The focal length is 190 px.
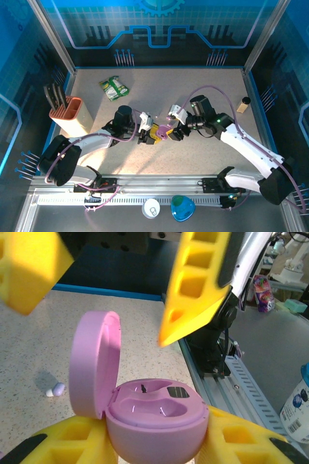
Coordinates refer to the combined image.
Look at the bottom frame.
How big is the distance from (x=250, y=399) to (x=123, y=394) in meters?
0.34

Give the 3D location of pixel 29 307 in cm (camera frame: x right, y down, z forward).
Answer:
(-7.1, -2.3, 10.6)

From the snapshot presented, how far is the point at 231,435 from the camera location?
6.8 cm

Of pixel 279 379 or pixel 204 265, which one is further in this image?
pixel 279 379

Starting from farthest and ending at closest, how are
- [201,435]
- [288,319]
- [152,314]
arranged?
[288,319] > [152,314] > [201,435]

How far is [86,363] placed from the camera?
0.05 metres

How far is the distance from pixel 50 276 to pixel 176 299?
86 millimetres

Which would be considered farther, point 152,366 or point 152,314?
point 152,314

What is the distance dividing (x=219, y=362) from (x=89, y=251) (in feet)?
1.68

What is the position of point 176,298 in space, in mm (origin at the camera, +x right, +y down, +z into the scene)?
(9, -21, 82)

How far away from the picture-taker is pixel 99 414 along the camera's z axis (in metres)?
0.06

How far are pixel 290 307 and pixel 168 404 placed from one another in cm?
91.0

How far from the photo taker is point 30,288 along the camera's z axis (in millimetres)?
104

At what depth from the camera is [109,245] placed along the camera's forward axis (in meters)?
0.14

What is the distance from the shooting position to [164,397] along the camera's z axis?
0.07 meters

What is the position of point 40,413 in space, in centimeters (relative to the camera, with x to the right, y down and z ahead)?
(-15.8, 9.1, 25.8)

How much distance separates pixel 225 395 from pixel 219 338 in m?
0.20

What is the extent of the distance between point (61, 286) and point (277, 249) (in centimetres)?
110.3

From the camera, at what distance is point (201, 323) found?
9.6cm

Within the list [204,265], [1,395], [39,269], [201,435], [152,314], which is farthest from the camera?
[152,314]

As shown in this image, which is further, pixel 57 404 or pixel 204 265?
pixel 57 404

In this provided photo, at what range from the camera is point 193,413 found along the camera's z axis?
6.2cm

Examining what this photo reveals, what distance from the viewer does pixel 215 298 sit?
80 millimetres
